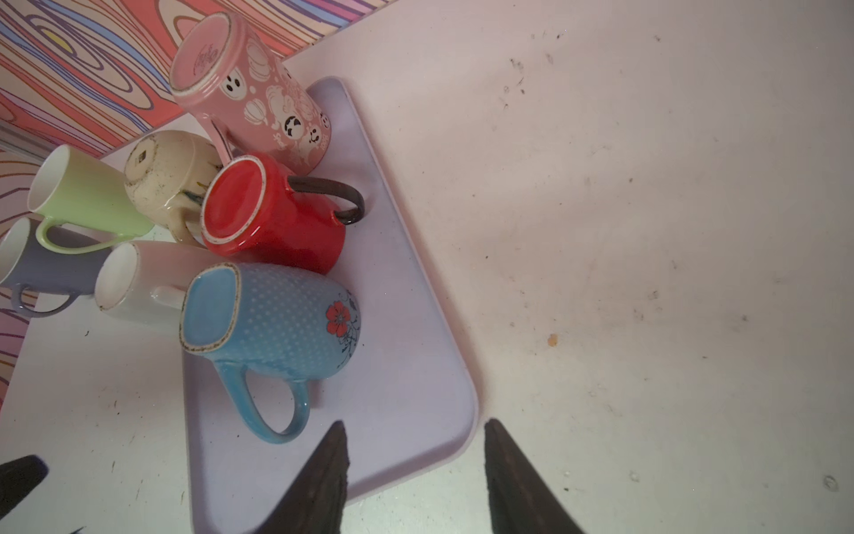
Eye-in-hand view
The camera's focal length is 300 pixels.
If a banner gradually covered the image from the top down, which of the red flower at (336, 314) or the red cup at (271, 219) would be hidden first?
the red cup
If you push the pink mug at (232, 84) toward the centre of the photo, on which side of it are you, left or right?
left
